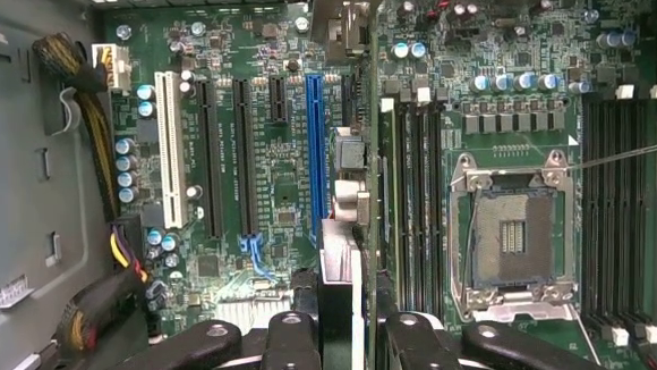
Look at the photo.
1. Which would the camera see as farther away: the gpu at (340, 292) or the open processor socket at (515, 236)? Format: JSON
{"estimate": "open processor socket"}
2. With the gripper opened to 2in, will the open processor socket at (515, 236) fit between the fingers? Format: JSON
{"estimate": false}
